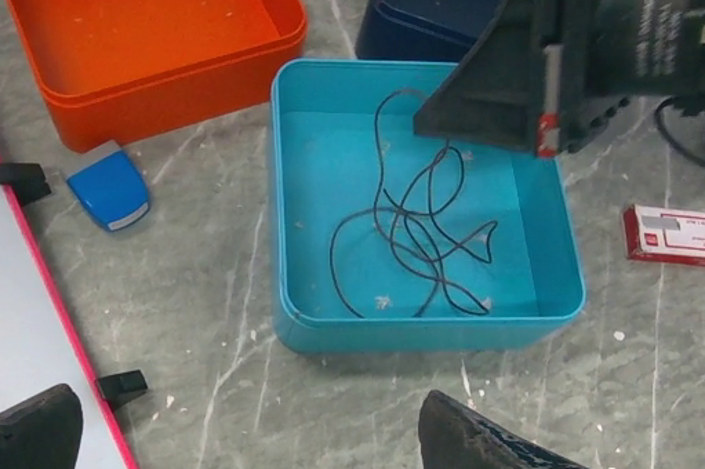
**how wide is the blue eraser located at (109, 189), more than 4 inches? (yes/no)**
No

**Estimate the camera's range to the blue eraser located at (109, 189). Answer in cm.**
Depth: 38.8 centimetres.

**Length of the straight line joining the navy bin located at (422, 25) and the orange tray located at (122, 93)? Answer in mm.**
Roughly 210 millimetres.

